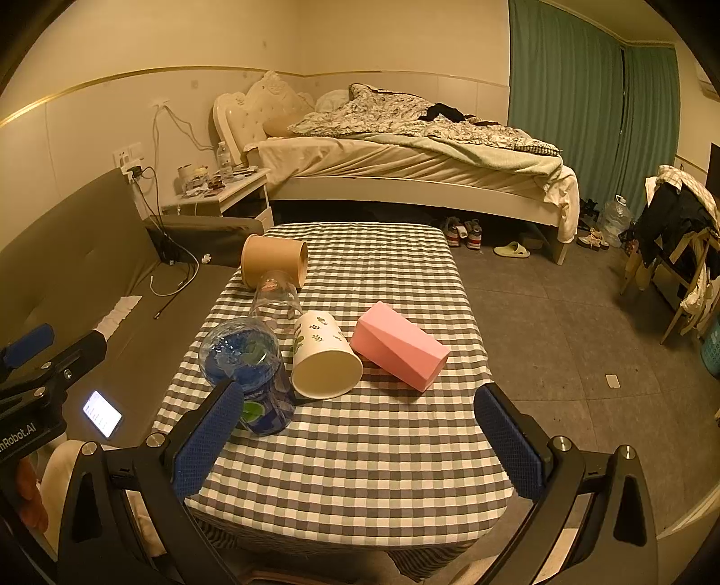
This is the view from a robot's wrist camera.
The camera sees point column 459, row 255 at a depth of 58 inches.
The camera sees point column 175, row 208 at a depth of 41 inches.
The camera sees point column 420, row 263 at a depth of 19 inches.
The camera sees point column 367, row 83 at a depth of 84 inches.
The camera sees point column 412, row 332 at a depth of 11 inches.
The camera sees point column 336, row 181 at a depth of 55 inches.
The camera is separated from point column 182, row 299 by 29 inches.
